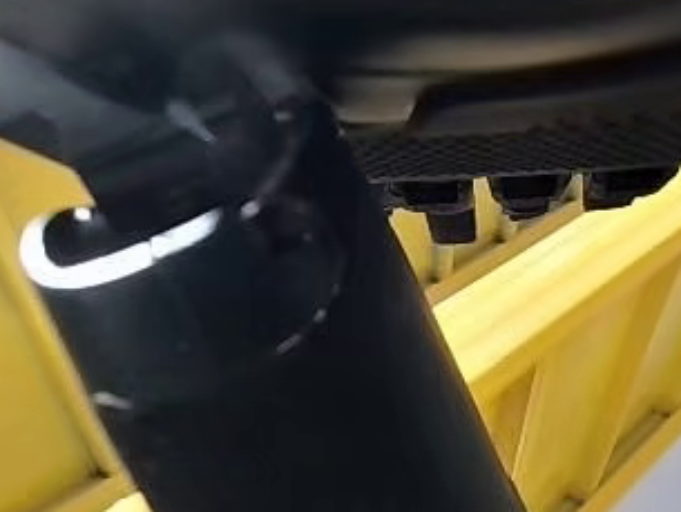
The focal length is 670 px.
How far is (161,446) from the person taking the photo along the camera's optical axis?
5.3cm

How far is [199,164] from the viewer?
0.175ft

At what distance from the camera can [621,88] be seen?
0.179 ft

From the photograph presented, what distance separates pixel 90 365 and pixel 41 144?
0.060 feet

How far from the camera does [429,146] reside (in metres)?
0.063

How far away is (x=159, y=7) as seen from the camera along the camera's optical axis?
0.170 feet

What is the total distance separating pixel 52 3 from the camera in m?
0.054

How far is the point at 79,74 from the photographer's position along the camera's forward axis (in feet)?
0.188

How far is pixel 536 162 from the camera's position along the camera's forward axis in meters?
0.064

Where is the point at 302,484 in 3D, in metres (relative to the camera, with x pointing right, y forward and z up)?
(-0.003, 0.053, -0.018)

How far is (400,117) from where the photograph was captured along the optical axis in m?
0.059

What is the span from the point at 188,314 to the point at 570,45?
0.113ft

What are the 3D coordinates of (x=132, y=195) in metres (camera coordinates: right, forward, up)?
(-0.015, 0.055, 0.004)

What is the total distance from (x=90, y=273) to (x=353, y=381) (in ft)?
0.066

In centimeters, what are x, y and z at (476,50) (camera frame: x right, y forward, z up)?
(1.1, 5.2, 1.5)

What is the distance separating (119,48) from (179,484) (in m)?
0.033

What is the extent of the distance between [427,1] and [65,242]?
3.2 centimetres
